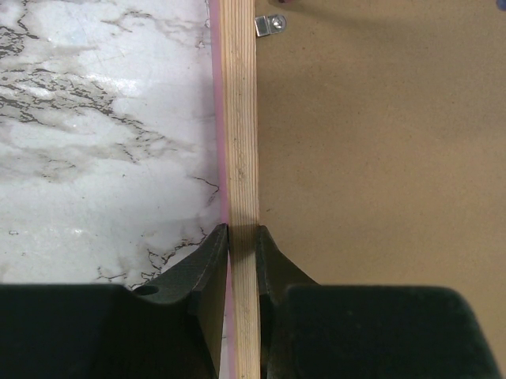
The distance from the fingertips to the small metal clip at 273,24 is 0.096 m.
